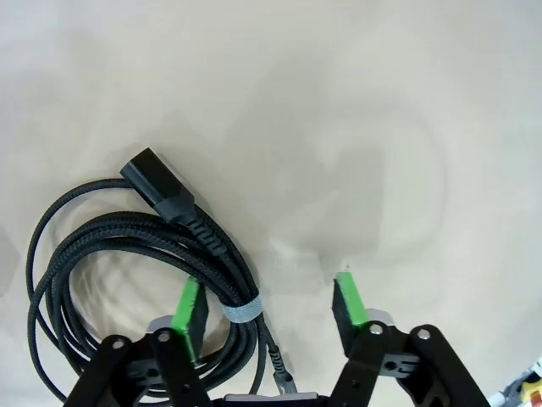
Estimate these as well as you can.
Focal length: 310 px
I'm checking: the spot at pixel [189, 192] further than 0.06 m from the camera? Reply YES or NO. YES
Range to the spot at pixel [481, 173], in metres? 0.143 m
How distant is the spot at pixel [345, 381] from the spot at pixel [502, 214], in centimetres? 15.3 cm
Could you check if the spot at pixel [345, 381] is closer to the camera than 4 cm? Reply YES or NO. NO
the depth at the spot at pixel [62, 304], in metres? 0.143 m
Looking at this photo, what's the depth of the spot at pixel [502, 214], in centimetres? 15.4 cm
